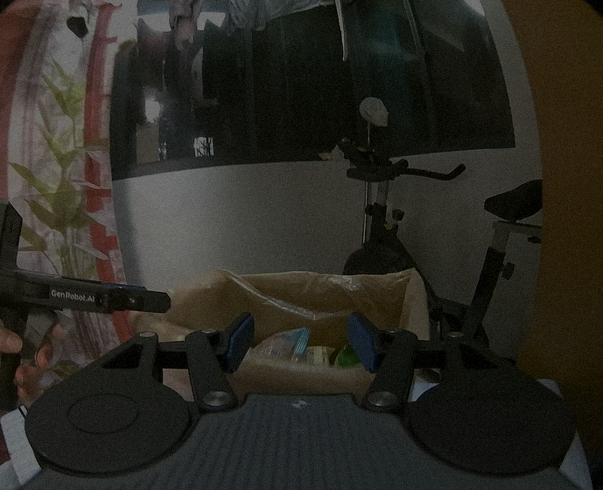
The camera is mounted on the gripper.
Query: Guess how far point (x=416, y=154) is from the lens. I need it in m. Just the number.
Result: 1.341
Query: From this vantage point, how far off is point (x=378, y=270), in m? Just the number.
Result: 1.192
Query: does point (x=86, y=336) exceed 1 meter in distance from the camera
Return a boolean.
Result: False
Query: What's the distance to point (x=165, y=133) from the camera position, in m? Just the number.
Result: 1.213
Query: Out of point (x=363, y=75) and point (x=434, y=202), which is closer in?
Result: point (x=434, y=202)
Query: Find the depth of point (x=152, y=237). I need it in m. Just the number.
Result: 1.129
